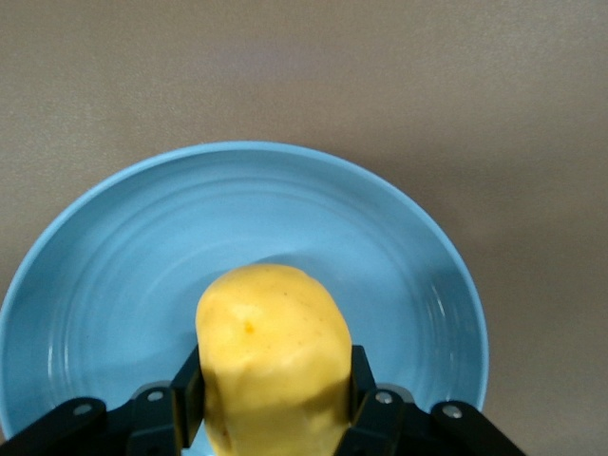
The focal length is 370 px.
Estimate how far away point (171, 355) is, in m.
0.17
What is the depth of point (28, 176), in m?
0.15
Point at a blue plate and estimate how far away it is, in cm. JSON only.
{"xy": [100, 306], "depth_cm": 15.8}
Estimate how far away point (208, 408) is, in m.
0.13
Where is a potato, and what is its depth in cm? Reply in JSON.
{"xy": [275, 344], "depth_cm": 12.9}
